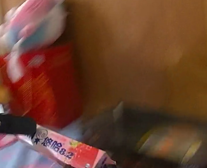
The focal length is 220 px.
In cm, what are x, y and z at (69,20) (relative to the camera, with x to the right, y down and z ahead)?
(-8.2, -16.0, 52.1)

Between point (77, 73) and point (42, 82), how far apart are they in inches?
4.07

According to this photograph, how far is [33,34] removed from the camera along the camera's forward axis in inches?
18.05

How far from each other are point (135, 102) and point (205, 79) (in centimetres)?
16.9

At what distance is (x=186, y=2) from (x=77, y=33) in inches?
10.93

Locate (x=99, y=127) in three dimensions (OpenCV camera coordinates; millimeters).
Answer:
(-7, 63, 313)

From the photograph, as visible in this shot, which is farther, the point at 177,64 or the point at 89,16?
the point at 89,16

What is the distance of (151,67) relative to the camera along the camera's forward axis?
41.4 cm

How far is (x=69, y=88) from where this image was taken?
0.529 m

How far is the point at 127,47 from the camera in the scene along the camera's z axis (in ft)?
1.446

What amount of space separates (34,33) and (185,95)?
1.112ft

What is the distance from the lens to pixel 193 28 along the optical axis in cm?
33.0

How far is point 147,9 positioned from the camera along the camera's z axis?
15.29 inches

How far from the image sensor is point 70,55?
1.750ft

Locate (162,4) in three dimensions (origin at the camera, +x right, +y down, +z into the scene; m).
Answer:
(0.105, -0.145, 0.363)

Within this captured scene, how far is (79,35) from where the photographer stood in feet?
1.696

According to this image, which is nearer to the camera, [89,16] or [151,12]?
[151,12]

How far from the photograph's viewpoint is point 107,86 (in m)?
0.502

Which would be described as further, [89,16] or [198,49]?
[89,16]

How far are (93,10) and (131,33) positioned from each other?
0.109 meters

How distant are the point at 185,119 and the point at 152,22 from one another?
193mm
